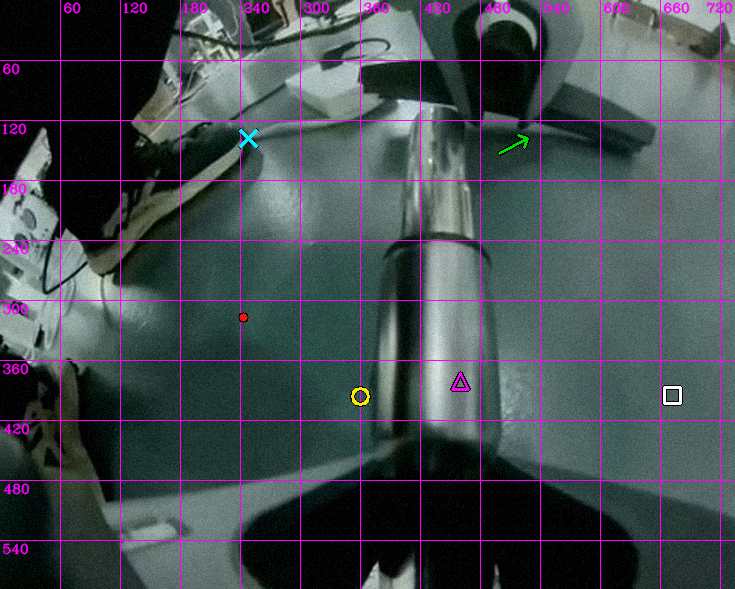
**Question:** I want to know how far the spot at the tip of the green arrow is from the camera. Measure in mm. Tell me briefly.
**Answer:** Estimated at 184 millimetres.

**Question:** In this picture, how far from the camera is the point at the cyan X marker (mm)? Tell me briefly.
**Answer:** Looks like 349 millimetres.

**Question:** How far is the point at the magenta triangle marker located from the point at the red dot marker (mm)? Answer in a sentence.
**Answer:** They're about 160 millimetres apart.

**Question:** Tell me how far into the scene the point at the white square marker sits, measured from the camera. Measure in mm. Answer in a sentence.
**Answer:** Its depth is about 64 millimetres.

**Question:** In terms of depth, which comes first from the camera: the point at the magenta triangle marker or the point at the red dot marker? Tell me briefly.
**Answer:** Looks like the point at the magenta triangle marker.

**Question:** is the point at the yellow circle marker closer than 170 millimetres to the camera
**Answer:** Yes

